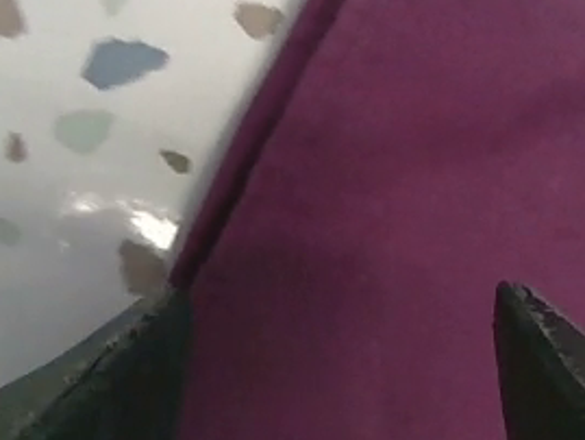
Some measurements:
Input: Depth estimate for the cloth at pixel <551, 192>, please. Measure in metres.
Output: 0.200 metres
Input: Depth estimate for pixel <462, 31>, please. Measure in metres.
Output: 0.190 metres
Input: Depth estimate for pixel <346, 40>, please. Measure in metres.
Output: 0.181 metres
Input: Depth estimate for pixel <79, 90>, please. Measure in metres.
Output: 0.164 metres
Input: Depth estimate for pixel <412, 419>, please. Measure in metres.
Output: 0.190 metres
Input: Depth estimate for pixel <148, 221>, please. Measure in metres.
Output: 0.170 metres
